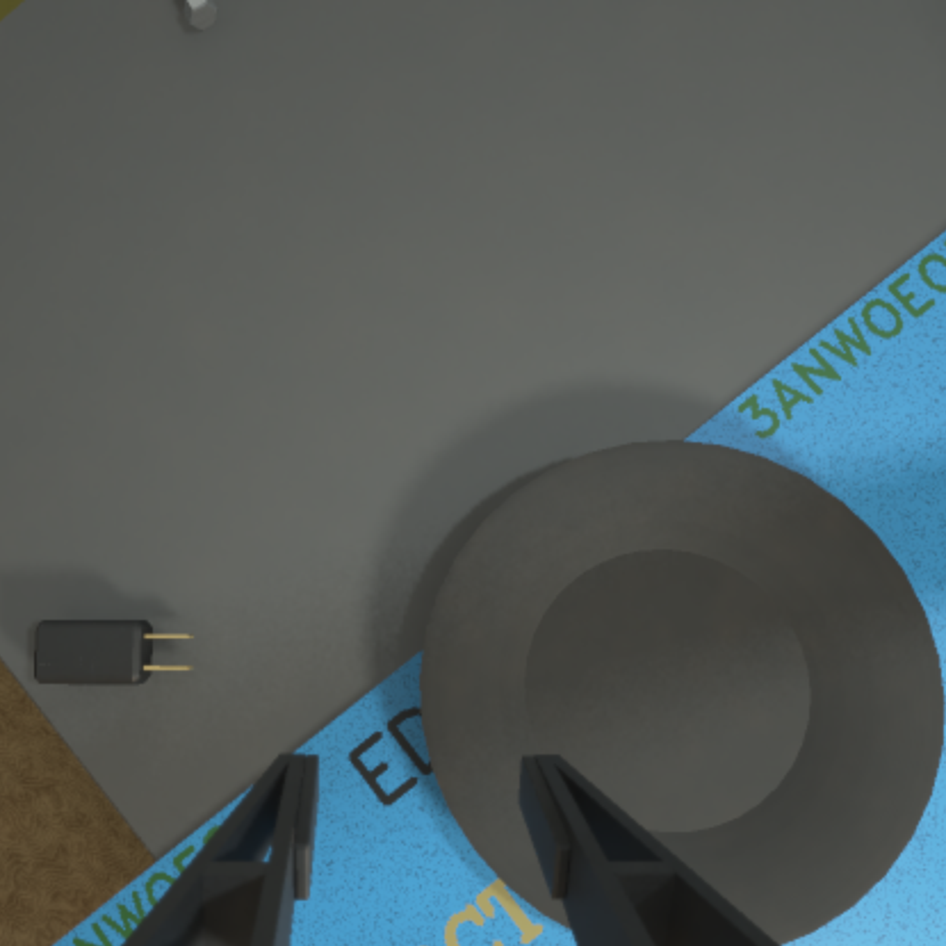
Query: For the plate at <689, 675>, what's the left/right correction for the gripper in cm? Use signs: + is right.
Result: 12.0
Query: How far should the fingers shift up or down, in the wrist frame, to be in line with the spot at <621, 101> in cm? Count up as positive.
Result: 17.0
Query: Which direction, left or right, aligns the end effector with the spot at <792, 324>?
Result: right
Query: Which side would I find the charger on relative to my fingers, left or right?
Result: left
Query: In the picture from the camera on the wrist, what's the up/down difference between the spot at <792, 324> and the gripper's direction line in cm? Count up as positive.
Result: 7.5
Query: Identify whether the spot at <621, 101> is left or right of the gripper in the image.
Result: right
